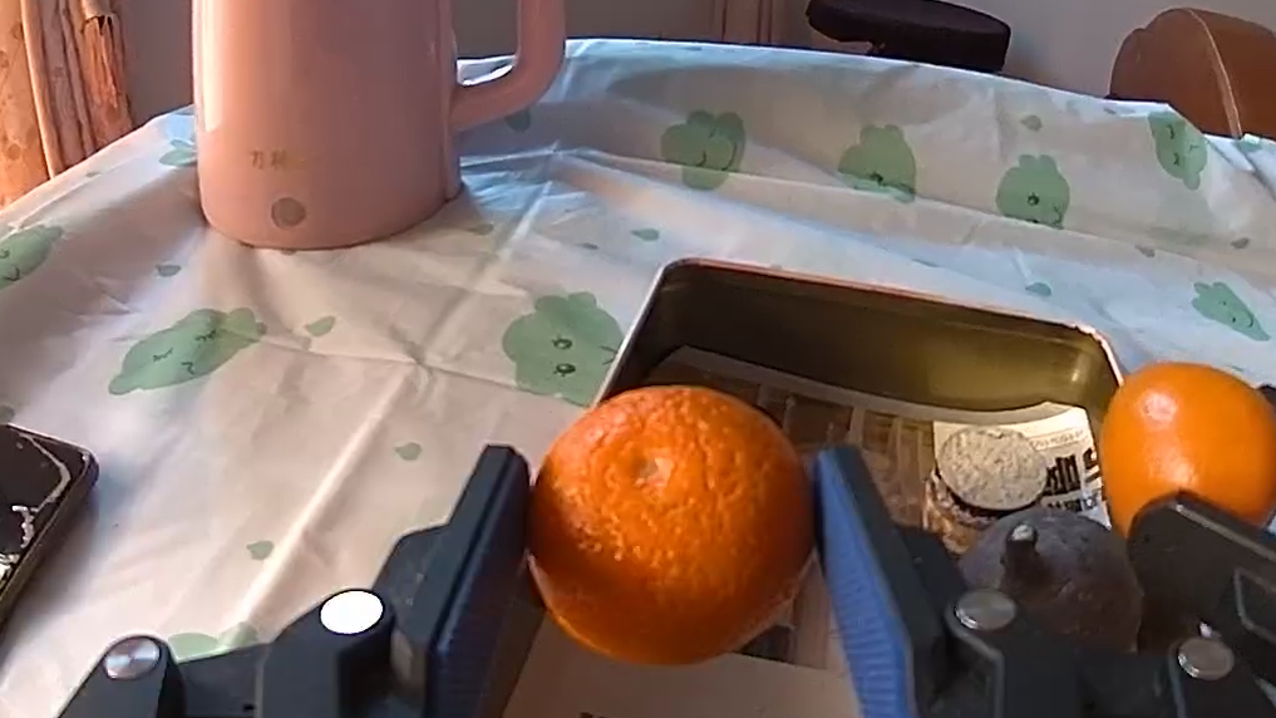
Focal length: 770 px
Estimate the real-world distance between the pink kettle at pixel (330, 99) and the small orange at pixel (673, 519).
[A] 48.1 centimeters
[B] 15.9 centimeters
[C] 27.6 centimeters
[D] 83.7 centimeters
C
As seen in the photo, which lies farther from the camera: the pink kettle or the small orange at pixel (673, 519)?
[A] the pink kettle
[B] the small orange
A
Determine the physical width of the small orange at pixel (673, 519).
[A] 6.9 centimeters
[B] 4.2 centimeters
B
